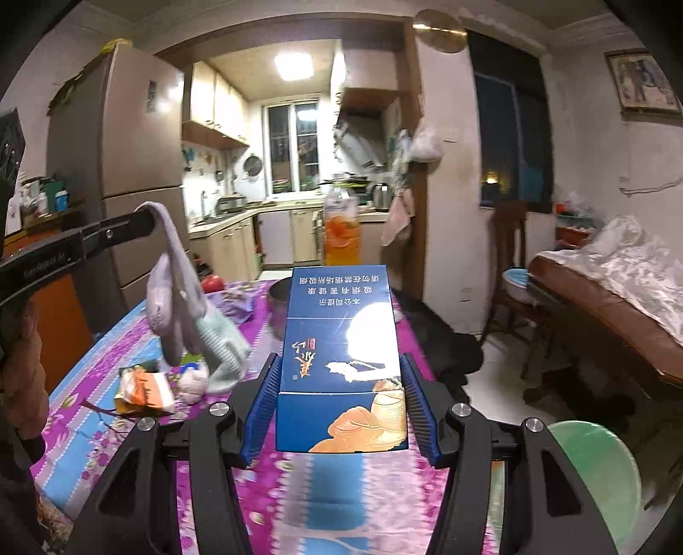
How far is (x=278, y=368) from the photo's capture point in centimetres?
11.2

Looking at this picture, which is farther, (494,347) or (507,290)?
(494,347)

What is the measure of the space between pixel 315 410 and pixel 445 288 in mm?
1592

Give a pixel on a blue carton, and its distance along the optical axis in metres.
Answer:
(342, 359), 0.116 metres

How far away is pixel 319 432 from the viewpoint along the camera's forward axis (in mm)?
95

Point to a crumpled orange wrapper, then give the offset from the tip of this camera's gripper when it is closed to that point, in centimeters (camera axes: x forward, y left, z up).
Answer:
(143,391), offset (16.0, 29.8, -11.3)

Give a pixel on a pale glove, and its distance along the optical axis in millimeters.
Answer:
(184, 308), 152 millimeters

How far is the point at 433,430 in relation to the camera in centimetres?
6.9

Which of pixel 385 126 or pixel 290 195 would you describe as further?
pixel 290 195

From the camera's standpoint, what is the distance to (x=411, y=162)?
4.274ft

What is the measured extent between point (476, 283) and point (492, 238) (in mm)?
313

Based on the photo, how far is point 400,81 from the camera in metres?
1.222

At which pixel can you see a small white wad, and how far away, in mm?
(192, 382), 327 mm

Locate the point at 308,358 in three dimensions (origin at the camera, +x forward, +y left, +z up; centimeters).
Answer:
(11.6, 1.5, -3.0)

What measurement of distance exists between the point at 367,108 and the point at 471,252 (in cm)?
141.1

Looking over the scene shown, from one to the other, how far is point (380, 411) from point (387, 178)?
2209 millimetres

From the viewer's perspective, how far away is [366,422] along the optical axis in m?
0.097

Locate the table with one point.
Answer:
(107, 354)

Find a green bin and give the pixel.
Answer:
[593, 474]

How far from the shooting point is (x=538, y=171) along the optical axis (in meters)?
1.378

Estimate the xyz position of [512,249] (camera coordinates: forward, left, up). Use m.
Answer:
(1.370, -1.064, 0.260)

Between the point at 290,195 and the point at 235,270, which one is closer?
the point at 235,270

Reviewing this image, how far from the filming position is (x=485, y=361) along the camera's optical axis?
55.40 inches
